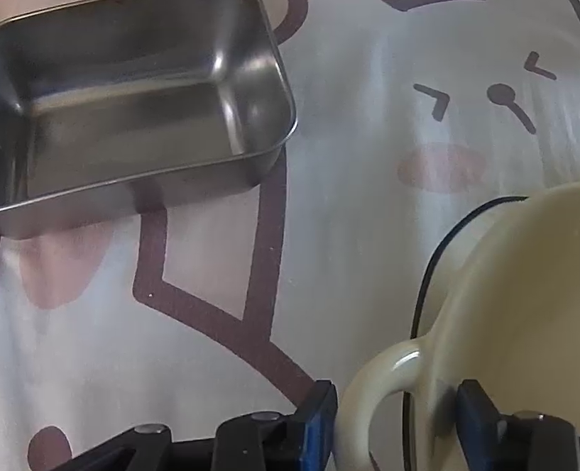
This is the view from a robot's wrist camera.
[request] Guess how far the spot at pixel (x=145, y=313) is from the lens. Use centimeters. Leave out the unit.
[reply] 19.7
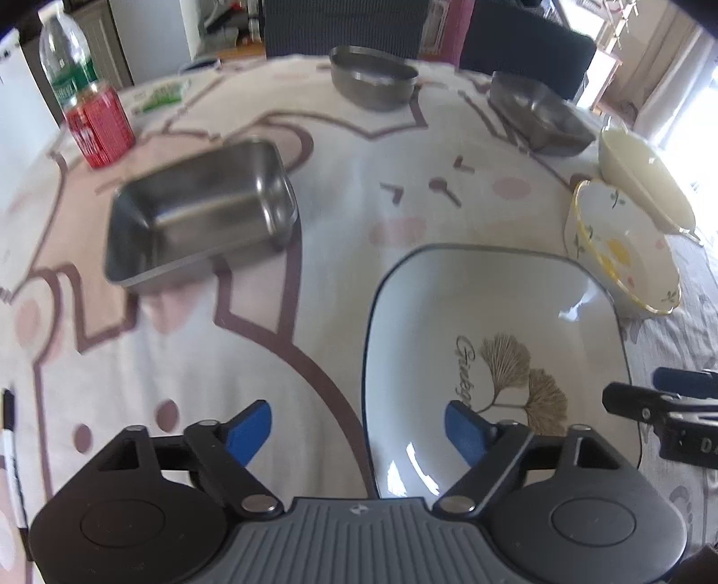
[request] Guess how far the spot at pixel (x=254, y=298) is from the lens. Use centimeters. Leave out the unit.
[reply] 21.9
